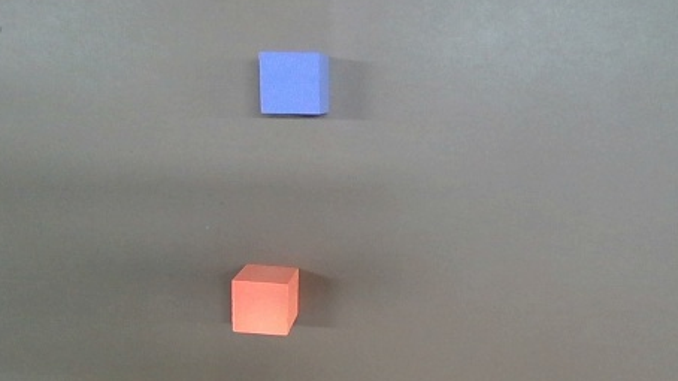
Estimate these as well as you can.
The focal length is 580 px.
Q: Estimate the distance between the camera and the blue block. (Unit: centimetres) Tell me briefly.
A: 56.8 cm from the camera.
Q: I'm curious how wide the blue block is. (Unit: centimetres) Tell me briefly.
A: 6.6 cm, roughly.
